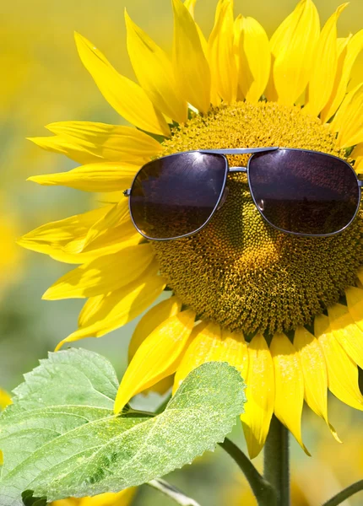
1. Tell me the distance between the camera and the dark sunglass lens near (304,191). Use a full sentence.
The distance from the camera to the dark sunglass lens near (304,191) comes out to 23.4 inches.
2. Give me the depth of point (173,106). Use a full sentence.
The distance from the camera to point (173,106) comes out to 24.9 inches.
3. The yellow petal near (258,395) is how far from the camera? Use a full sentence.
Relative to the camera, the yellow petal near (258,395) sits at a depth of 23.5 inches.
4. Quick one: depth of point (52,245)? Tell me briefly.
The distance from the camera to point (52,245) is 25.7 inches.
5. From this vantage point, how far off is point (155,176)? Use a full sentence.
Seen from the camera, point (155,176) lies at a depth of 24.2 inches.
